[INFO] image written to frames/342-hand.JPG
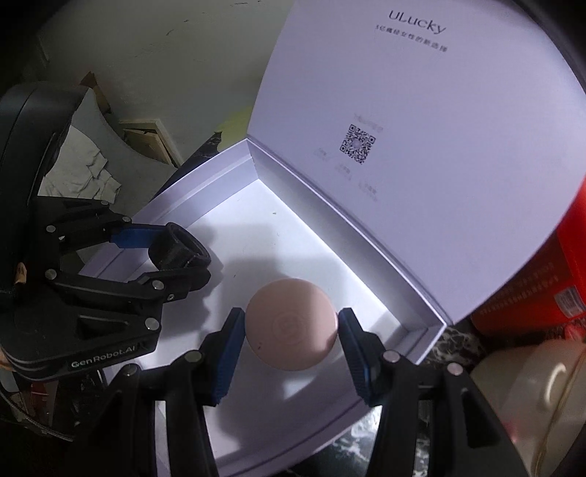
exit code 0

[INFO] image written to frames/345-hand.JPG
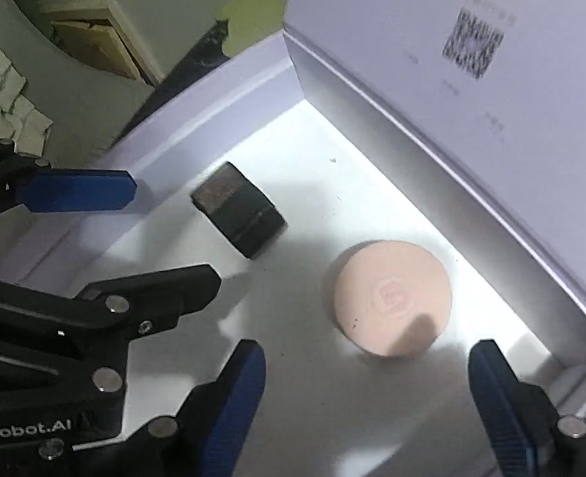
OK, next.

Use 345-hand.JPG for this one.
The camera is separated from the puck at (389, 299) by 16.4 centimetres.
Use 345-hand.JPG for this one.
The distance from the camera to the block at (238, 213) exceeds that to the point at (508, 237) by 5.9 centimetres.
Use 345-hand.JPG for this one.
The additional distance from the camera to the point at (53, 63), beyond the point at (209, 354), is 48.4 centimetres.
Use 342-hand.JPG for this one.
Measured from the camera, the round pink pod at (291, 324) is 10.9 centimetres away.
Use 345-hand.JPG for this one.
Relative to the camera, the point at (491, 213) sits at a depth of 13.2 centimetres.
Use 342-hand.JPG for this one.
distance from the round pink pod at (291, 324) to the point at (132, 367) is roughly 7.8 centimetres
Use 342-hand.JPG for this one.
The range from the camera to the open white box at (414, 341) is 12.5 centimetres.
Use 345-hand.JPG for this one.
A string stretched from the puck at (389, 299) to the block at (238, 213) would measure 8.0 centimetres.
